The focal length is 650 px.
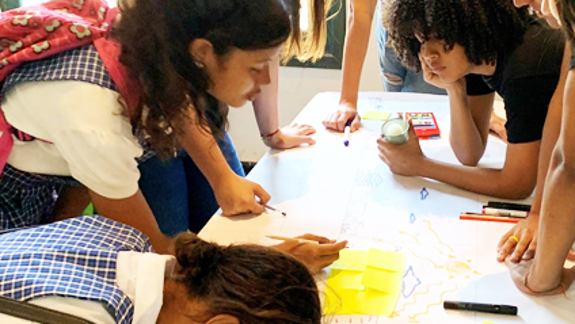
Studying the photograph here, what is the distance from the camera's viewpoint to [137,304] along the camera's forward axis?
2.74 ft

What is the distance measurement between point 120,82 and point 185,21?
148 mm

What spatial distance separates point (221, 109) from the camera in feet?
4.34

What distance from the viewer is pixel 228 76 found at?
1.17 meters

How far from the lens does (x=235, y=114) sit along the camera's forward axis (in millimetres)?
3364

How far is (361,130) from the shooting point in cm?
179

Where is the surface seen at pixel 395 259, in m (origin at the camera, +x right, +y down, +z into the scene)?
(0.20, 0.18, 1.17)

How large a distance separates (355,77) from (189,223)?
64 centimetres

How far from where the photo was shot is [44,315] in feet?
2.48

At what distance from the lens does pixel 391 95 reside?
2038mm

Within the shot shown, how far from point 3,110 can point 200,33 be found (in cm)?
35

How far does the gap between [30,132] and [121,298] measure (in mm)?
451

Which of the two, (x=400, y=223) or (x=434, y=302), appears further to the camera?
(x=400, y=223)

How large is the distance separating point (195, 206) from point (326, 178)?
1.18ft

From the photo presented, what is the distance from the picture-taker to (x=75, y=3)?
1.25m

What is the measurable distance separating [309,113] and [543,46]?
811 mm

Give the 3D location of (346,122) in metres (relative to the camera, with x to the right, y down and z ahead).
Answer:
(0.17, -0.11, 1.81)

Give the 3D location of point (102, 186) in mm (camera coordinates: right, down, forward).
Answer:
(-305, 40, 1138)

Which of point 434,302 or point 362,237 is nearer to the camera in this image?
point 434,302

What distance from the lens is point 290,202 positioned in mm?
1419
